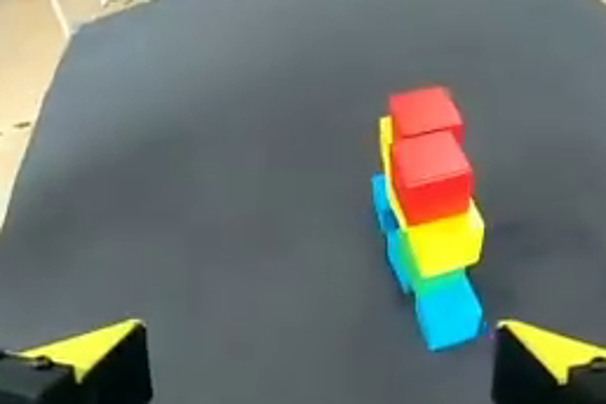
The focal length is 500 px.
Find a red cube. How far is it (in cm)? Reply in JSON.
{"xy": [431, 170], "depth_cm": 21.3}
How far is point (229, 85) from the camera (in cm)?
48.6
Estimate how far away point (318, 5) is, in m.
0.583
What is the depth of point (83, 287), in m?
0.331
